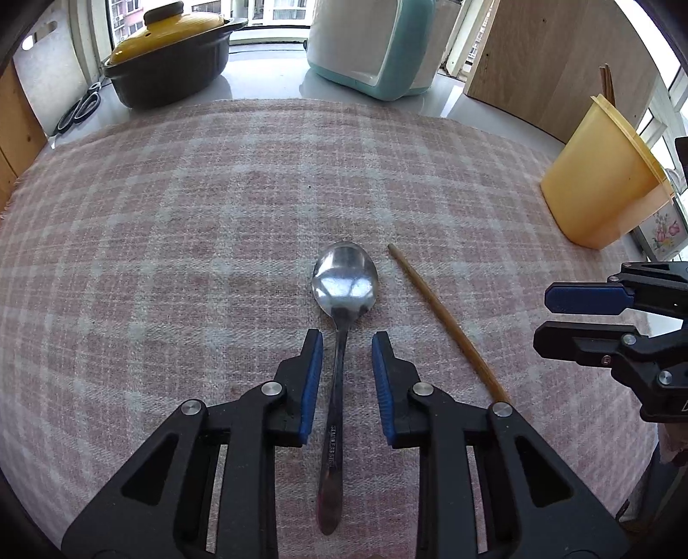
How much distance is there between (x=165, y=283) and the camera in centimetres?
12.4

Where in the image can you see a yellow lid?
(166, 33)

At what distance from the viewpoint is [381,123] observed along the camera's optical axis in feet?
0.714

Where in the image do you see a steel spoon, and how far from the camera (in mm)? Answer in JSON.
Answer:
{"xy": [344, 284], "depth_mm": 128}

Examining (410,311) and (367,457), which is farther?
(410,311)

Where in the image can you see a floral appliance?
(662,228)

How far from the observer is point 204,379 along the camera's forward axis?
4.26 inches

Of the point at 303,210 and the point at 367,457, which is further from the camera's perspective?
the point at 303,210

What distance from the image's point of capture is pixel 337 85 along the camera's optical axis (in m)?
0.248

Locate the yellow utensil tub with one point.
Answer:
[602, 185]

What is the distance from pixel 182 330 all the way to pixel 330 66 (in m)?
0.287

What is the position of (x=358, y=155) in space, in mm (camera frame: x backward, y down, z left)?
(-191, -90, -10)

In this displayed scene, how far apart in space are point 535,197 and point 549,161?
0.464 feet

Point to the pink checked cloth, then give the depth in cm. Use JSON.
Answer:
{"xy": [172, 258], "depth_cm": 13.0}

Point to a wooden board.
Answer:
[551,65]

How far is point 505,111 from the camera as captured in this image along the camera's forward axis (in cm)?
33.2

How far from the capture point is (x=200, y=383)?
106mm

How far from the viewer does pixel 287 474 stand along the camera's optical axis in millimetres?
95

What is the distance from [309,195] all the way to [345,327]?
8.8 centimetres

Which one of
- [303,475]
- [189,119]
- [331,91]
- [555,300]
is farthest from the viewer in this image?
[331,91]

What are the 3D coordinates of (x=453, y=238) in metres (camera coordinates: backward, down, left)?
(-0.170, -0.023, -0.074)

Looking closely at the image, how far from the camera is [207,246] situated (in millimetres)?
138

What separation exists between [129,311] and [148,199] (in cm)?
8.2
